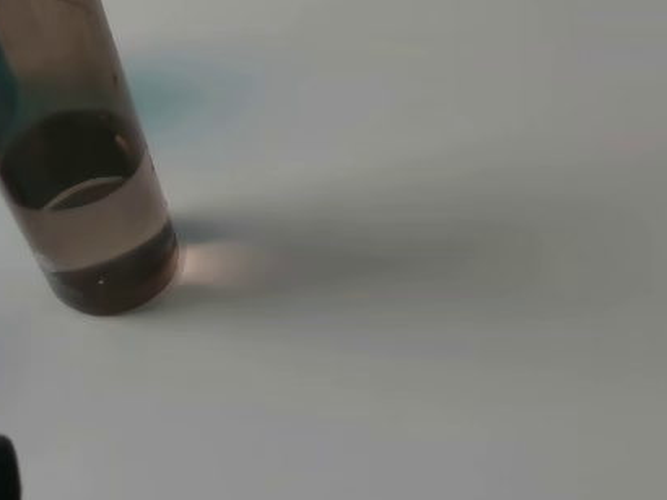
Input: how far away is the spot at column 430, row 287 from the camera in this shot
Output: approx. 0.447 m
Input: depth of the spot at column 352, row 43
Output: approx. 0.555 m
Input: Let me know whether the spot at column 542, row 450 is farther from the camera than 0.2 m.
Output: yep
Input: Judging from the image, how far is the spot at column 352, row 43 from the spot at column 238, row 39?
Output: approx. 0.065 m
